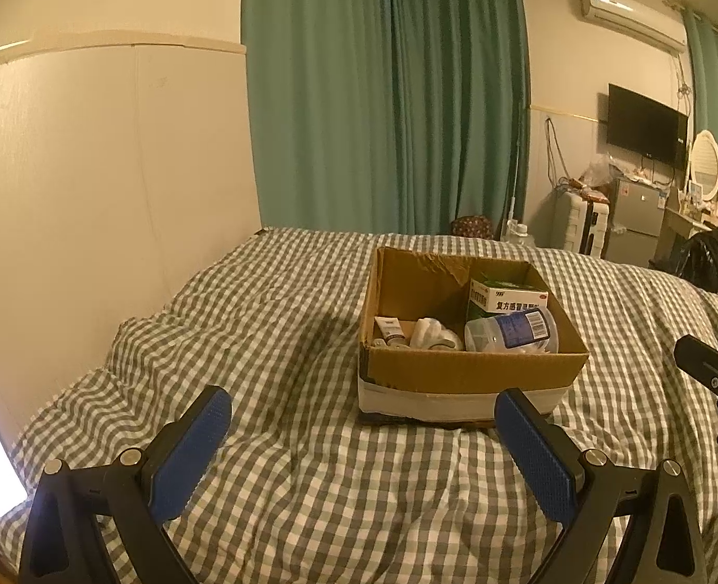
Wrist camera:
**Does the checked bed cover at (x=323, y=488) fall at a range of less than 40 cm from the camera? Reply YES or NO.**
YES

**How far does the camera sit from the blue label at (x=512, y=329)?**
27.5 cm

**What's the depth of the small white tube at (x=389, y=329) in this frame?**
41.1 cm

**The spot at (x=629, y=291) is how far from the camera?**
44.6 cm

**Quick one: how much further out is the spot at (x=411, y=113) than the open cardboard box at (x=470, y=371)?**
173.9 cm

